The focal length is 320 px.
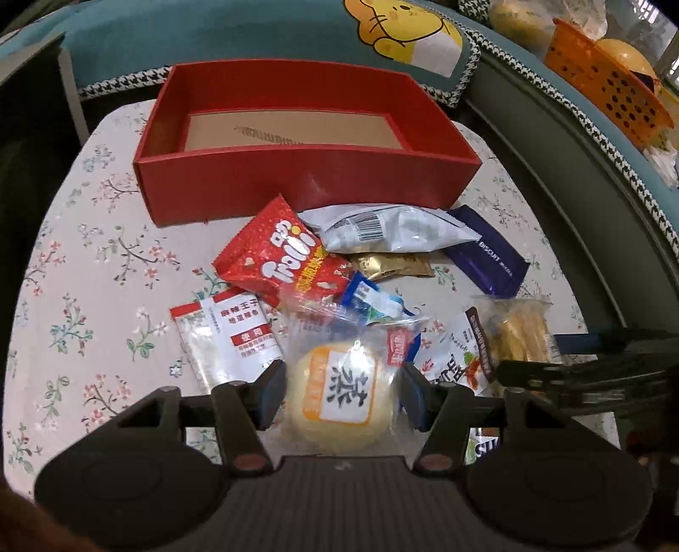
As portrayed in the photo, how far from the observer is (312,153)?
0.681ft

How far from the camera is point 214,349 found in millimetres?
193

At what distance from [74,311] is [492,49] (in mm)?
738

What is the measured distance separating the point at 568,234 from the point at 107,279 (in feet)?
1.967

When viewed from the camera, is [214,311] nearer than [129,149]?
Yes

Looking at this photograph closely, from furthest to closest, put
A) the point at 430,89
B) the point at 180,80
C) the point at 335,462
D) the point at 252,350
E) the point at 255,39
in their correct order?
the point at 430,89
the point at 255,39
the point at 180,80
the point at 252,350
the point at 335,462

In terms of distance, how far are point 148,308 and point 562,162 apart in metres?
0.570

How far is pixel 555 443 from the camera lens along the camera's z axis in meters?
0.056

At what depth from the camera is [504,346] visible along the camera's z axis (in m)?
0.209

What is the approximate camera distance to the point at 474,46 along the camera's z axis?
41.4 cm

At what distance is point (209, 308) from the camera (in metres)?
0.203

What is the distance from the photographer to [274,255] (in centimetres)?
22.0

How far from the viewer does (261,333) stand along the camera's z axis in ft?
0.661

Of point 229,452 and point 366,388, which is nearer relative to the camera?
point 229,452

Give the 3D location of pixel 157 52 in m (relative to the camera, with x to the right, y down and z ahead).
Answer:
(-0.263, -0.343, 0.290)

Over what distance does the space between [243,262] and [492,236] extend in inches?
9.34

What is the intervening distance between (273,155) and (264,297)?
9.8 centimetres

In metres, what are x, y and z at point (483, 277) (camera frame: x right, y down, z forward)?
(0.129, -0.016, 0.269)

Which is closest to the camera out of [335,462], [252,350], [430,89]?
[335,462]

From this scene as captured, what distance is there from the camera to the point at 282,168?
0.699ft

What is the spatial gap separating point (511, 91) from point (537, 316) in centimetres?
45.7

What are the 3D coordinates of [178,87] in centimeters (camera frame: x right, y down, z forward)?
(-17.6, -22.4, 25.3)

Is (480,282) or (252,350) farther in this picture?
(480,282)
